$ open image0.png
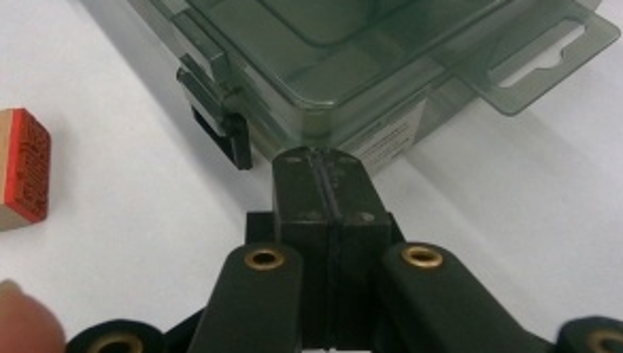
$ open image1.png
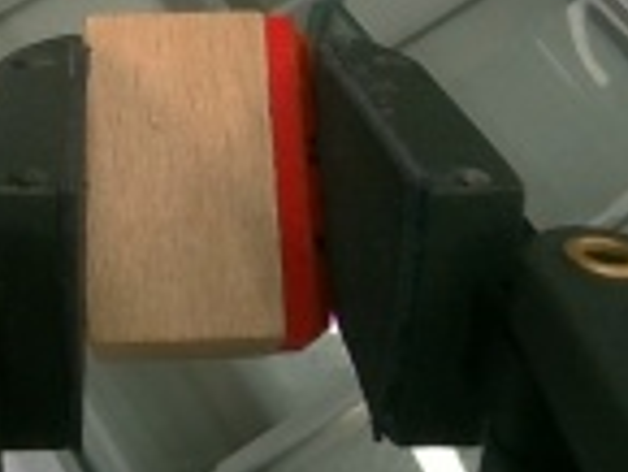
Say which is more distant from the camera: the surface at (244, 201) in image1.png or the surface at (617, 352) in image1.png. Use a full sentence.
As for the surface at (244, 201) in image1.png and the surface at (617, 352) in image1.png, the farther away is the surface at (244, 201) in image1.png.
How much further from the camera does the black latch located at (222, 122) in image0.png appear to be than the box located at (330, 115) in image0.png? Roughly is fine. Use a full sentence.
The depth gap between the box located at (330, 115) in image0.png and the farther black latch located at (222, 122) in image0.png is 0.02 meters.
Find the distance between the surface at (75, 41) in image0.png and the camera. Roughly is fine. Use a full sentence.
The distance between the lens and the surface at (75, 41) in image0.png is 0.17 meters.
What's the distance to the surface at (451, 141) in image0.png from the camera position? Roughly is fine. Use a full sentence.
From where the picture was taken, the surface at (451, 141) in image0.png is about 0.15 meters away.
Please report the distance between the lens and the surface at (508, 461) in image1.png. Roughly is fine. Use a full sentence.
The camera's distance to the surface at (508, 461) in image1.png comes out to 0.08 meters.
